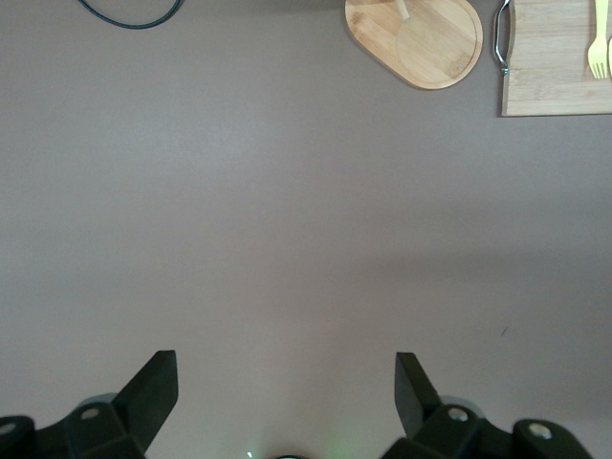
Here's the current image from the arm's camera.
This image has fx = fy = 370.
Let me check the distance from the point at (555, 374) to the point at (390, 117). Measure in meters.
0.533m
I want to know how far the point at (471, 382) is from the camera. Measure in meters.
0.658m
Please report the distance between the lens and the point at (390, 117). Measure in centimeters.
58.4cm
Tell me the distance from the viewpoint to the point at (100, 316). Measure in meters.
0.666m
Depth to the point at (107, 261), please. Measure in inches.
25.4in
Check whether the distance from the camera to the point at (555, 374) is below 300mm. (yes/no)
no
